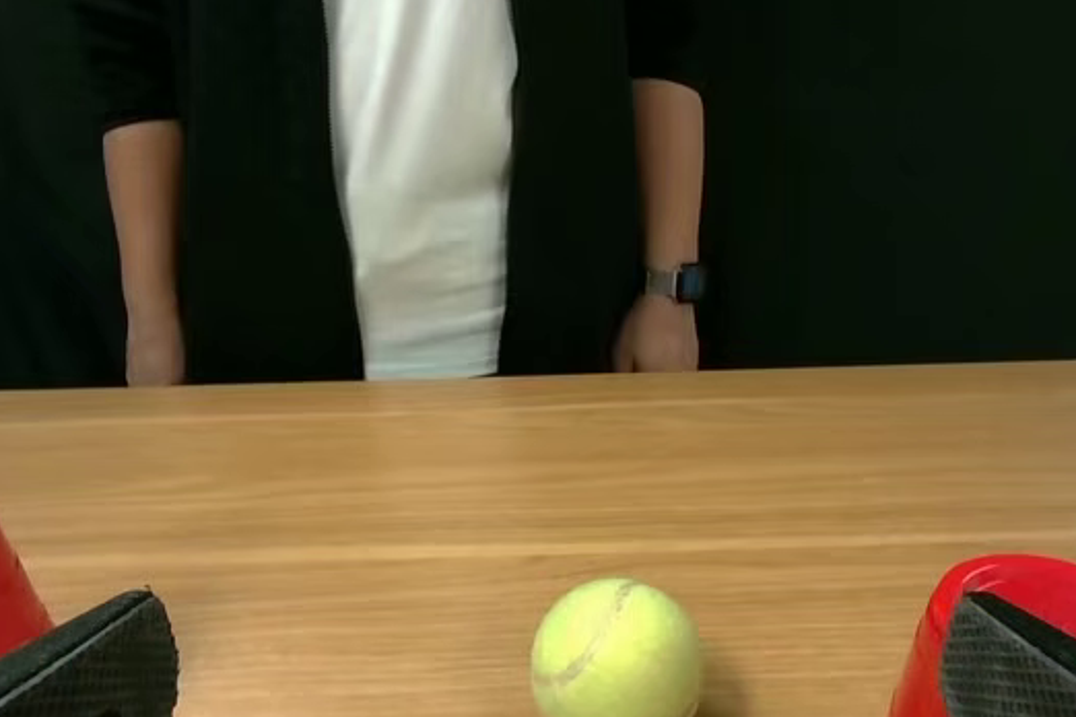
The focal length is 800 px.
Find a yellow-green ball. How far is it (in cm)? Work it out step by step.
Pixel: (617, 670)
Edges: (530, 669), (703, 669)
Size in the image = 703 - 530 = 173 px
Actual size ≈ 6.4 cm
Distance = focal length · actual size / size in the image = 800 · 6.4 / 173 = 29.6 cm
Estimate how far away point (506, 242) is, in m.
0.68
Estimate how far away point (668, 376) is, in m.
0.64
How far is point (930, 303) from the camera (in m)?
0.93
